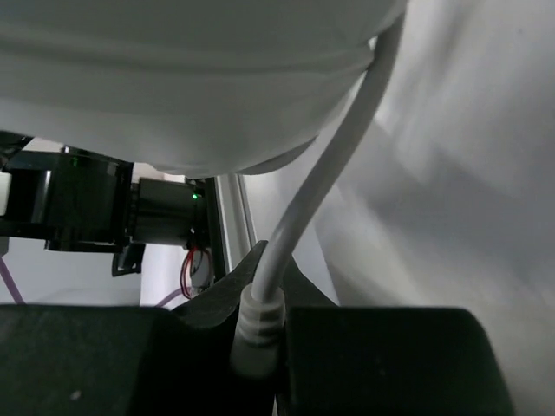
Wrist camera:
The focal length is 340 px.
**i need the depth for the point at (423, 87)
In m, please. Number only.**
0.11

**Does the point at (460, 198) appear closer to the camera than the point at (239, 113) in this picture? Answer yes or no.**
no

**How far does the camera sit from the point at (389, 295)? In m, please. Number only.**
0.12

